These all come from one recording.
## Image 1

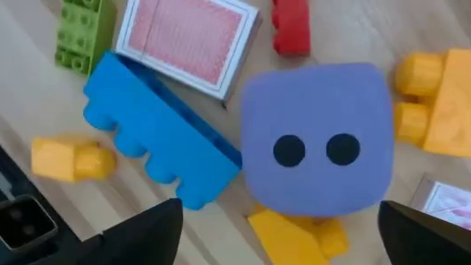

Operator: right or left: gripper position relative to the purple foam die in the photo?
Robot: Left.
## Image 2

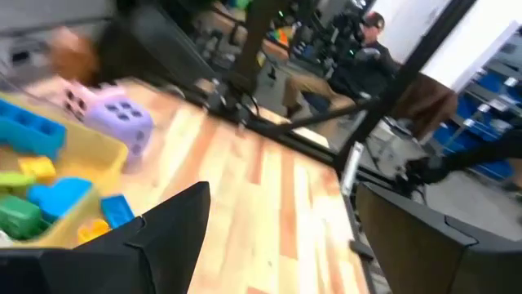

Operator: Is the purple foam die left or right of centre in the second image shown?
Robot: Left.
